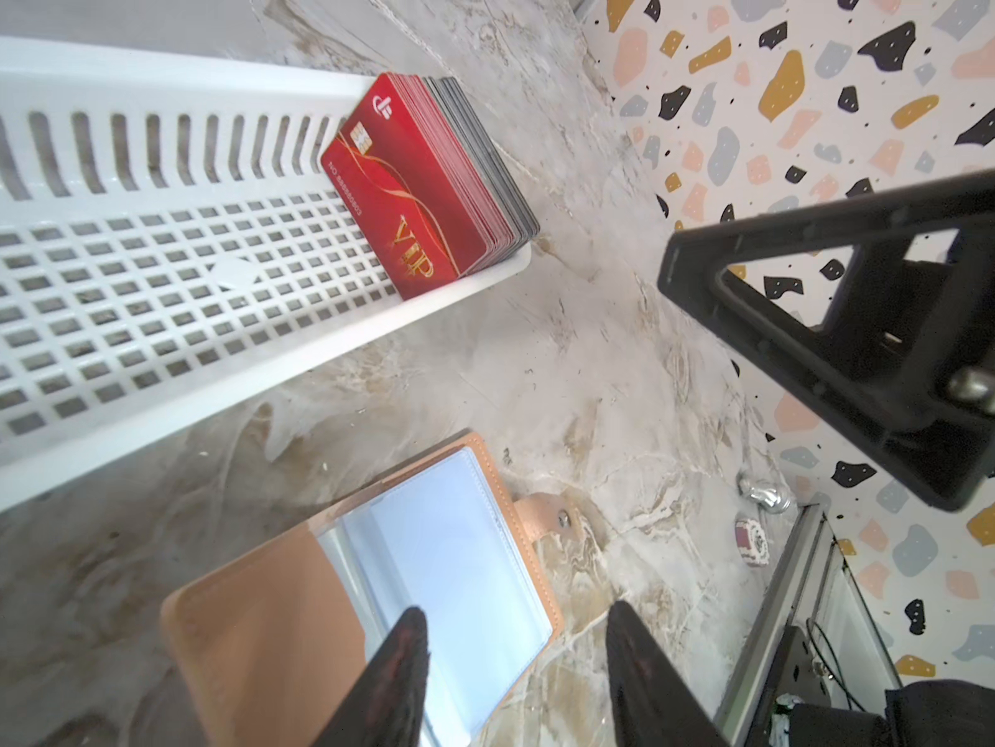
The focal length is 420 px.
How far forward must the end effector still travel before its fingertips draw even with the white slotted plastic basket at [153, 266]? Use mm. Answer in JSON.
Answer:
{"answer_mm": 92}
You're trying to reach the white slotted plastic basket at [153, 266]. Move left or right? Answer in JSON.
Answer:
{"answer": "left"}
